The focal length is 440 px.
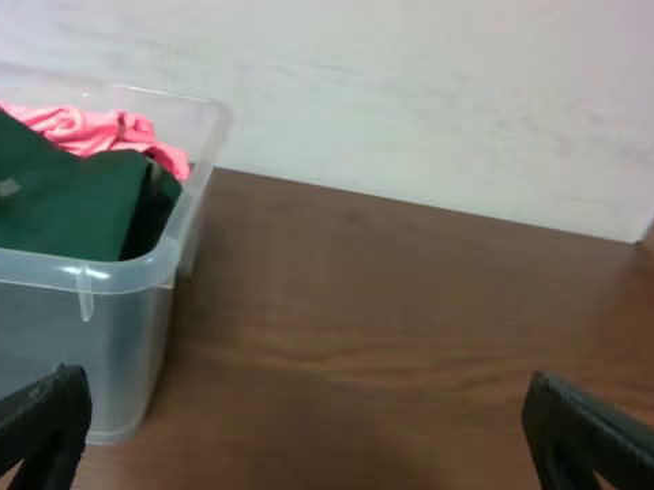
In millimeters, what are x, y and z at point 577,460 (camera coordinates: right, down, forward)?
(47, 41, 85)

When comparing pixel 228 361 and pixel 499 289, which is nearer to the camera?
pixel 228 361

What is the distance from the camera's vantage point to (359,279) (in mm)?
444

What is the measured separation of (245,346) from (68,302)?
17.2 cm

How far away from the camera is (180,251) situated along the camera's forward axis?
19.4 centimetres

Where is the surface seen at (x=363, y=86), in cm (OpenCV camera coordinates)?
(4.5, -20.2, 56.4)

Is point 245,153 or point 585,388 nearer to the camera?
point 585,388

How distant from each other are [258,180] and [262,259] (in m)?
0.192

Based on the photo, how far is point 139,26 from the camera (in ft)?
1.683

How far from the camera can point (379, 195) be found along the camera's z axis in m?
0.641

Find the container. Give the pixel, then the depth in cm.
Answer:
(132, 272), 17.4 cm

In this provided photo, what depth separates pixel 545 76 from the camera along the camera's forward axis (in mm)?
570

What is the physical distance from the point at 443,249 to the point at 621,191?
12.62 inches

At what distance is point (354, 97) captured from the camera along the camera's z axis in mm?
570

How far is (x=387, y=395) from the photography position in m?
0.324

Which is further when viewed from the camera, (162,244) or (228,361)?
(228,361)

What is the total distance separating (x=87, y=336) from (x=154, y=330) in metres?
0.034

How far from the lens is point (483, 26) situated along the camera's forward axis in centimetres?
53.8
